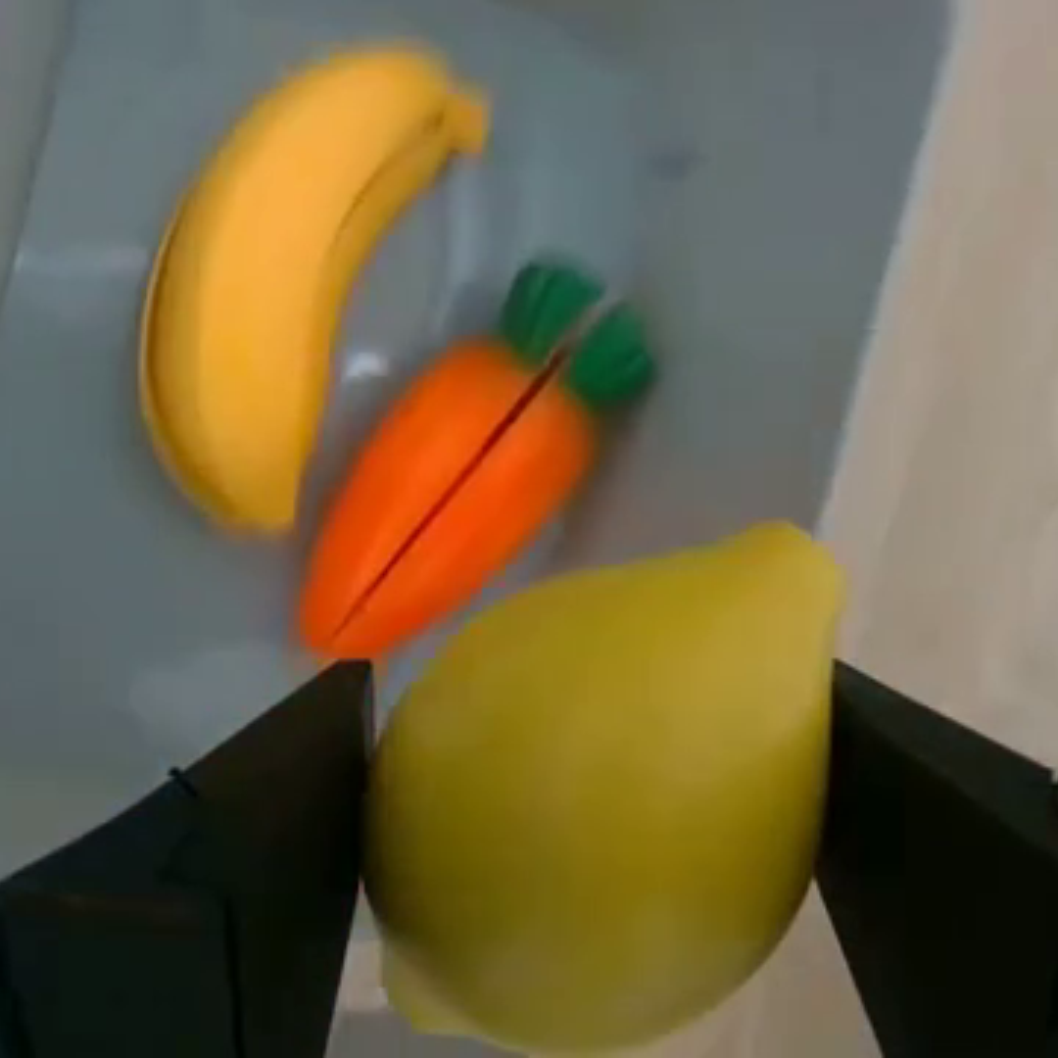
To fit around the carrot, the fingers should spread 3.6 cm.
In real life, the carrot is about 8.6 cm long.
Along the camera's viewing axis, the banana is 16.5 cm out.
